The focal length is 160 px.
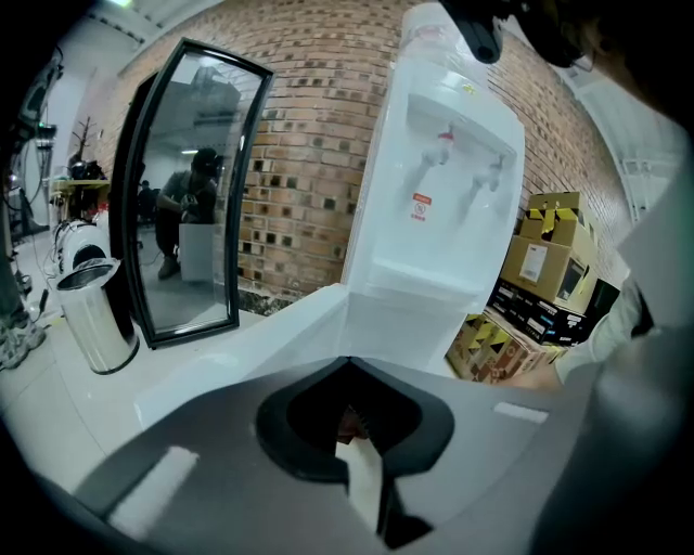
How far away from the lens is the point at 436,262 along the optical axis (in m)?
0.28

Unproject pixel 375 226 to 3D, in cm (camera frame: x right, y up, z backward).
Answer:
(4.6, 7.5, -23.4)

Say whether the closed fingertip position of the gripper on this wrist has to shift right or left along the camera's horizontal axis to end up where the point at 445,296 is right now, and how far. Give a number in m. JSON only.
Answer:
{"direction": "right", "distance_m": 0.158}

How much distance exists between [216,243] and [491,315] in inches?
44.36

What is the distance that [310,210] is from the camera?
0.62 meters

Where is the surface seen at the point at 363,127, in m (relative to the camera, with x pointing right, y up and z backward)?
(0.073, 0.576, -0.499)

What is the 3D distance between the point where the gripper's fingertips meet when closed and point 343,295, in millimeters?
151

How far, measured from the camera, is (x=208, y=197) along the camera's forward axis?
41.2 cm

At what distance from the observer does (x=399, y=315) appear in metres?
0.31

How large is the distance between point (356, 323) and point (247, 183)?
711mm

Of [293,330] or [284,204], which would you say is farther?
[284,204]

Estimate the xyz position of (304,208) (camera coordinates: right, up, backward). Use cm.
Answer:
(-16.3, 27.0, -61.4)

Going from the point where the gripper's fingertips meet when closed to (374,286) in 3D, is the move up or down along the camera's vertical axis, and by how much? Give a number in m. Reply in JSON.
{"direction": "up", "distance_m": 0.036}

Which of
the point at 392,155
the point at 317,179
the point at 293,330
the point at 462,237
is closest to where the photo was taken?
the point at 293,330

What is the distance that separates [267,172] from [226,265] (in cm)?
40.6

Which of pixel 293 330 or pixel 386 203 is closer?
pixel 293 330

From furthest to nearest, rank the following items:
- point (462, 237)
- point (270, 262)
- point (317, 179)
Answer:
point (270, 262) → point (317, 179) → point (462, 237)

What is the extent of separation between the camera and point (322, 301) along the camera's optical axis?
0.23 metres

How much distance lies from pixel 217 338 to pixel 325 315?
615 mm

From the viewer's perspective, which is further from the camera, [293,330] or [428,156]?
[428,156]

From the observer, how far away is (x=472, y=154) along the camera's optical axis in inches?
8.40

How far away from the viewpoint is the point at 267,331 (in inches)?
5.67

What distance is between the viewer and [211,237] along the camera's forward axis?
18.51 inches

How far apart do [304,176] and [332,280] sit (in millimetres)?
444

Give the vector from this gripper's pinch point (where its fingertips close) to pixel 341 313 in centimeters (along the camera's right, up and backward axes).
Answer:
(-1.5, -0.9, -15.7)

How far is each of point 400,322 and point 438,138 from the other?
0.33 metres

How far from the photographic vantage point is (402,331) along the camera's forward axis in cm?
32.4
